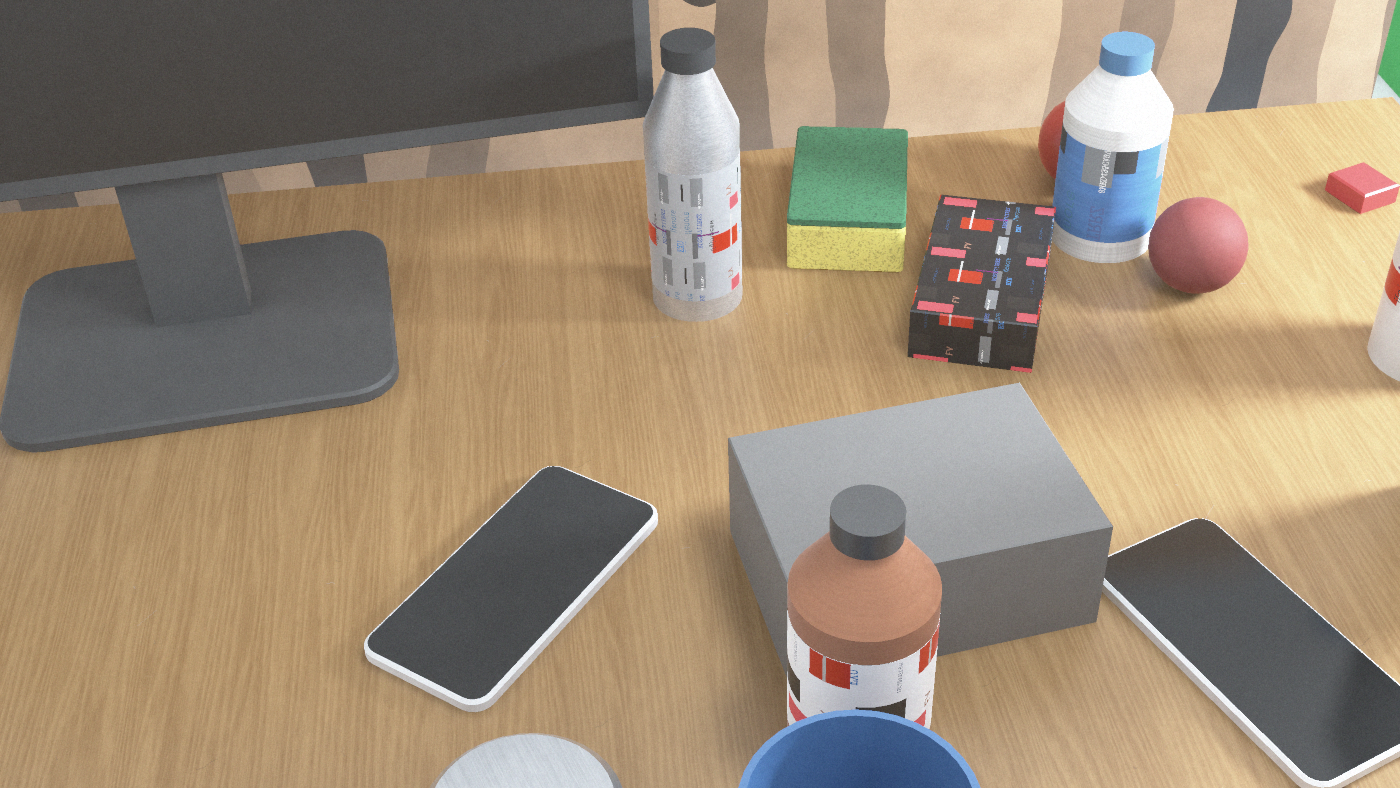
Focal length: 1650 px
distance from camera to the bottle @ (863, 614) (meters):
0.652
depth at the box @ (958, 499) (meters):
0.760
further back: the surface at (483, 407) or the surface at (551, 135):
surface at (551, 135)
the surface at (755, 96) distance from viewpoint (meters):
1.157
